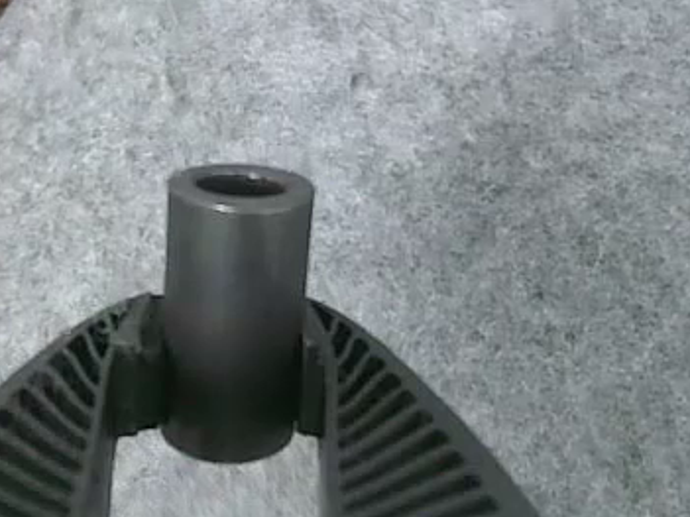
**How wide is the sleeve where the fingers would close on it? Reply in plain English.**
Around 0.020 m across.

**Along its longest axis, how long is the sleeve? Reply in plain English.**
0.042 m end to end.

